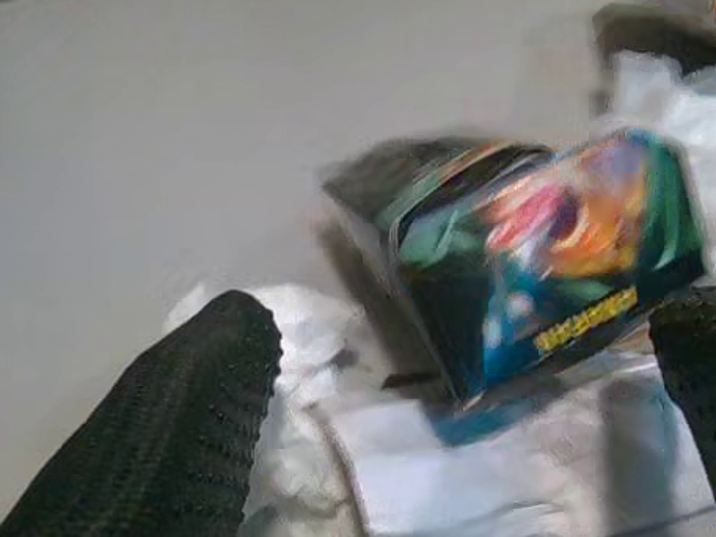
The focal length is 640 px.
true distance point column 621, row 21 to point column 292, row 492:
0.244 m
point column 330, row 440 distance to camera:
0.118 m
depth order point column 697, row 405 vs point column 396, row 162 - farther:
point column 396, row 162
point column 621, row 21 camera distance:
0.267 m
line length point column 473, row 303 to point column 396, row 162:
0.058 m
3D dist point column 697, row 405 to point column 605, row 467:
0.031 m
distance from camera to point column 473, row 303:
0.107 m
